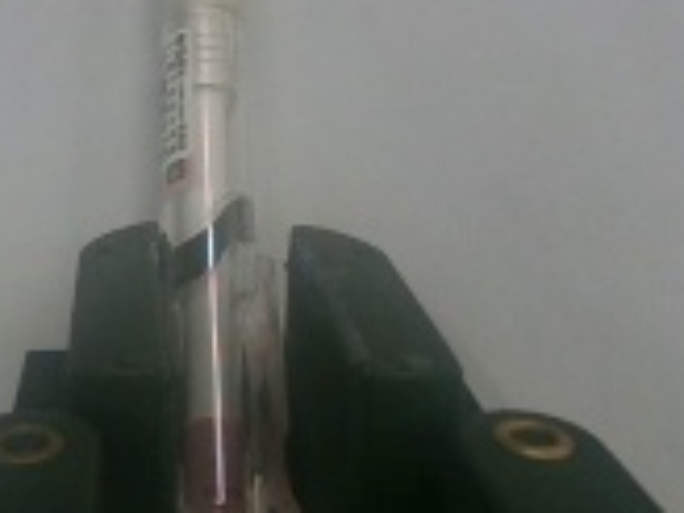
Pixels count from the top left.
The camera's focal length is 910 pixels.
> Could you estimate how far the spot at pixel (43, 498) is from the camera?
about 6.3 cm
> camera to the spot at pixel (177, 210) distance pls
about 9.6 cm
> What is the distance between the camera and the spot at pixel (85, 60)?
about 12.7 cm
> How far is the spot at pixel (431, 410) from where the picture was taken?
about 7.7 cm
> Work out how far the spot at pixel (339, 185) is from the camera's viewpoint.
about 12.5 cm
> camera to the spot at pixel (106, 243) distance pls
about 9.5 cm
